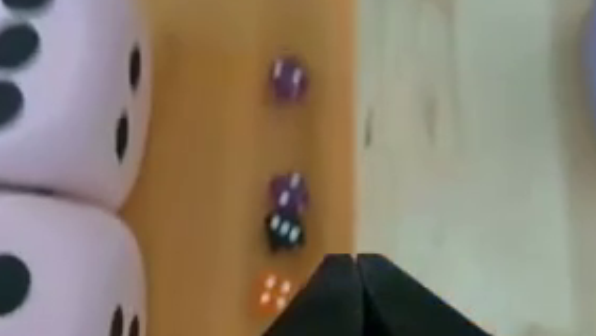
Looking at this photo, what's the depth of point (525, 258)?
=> about 27.5cm
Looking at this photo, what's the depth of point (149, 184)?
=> about 27.8cm
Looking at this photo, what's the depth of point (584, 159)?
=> about 28.8cm
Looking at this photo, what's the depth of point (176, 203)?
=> about 27.6cm
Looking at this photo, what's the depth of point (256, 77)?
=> about 29.2cm
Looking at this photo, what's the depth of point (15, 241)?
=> about 19.1cm
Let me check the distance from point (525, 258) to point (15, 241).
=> about 19.0cm
